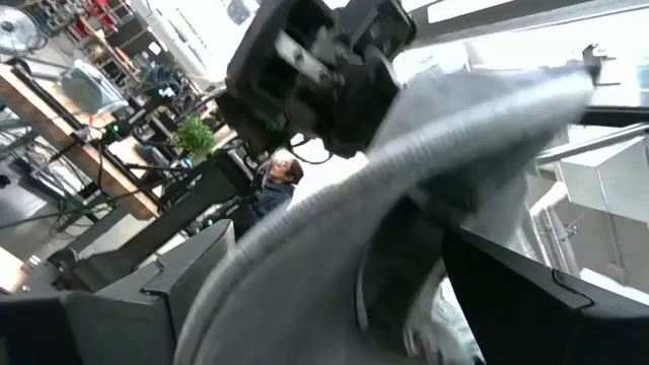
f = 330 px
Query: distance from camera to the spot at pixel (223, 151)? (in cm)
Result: 55.2 centimeters
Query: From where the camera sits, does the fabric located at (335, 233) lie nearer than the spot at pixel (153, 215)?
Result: Yep
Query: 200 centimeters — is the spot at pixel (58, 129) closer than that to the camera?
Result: Yep
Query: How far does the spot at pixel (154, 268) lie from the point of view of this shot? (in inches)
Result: 2.8 inches
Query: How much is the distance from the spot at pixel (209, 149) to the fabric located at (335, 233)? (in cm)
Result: 174.7 centimeters
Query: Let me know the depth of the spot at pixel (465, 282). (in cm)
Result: 9.7 centimeters
